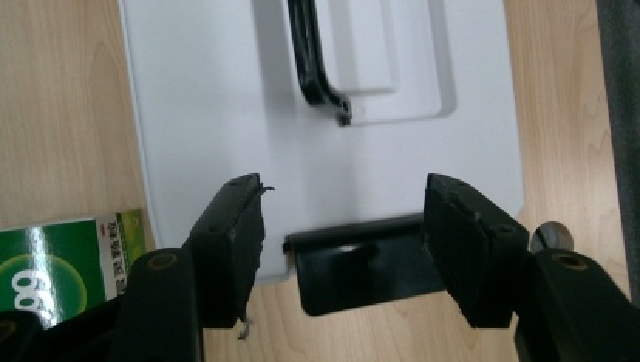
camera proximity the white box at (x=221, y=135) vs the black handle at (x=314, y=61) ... black handle
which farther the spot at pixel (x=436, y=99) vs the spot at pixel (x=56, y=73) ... spot at pixel (x=56, y=73)
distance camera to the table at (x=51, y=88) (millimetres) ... 257
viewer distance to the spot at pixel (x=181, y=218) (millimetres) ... 130
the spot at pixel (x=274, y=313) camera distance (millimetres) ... 287
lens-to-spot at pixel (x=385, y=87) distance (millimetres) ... 157
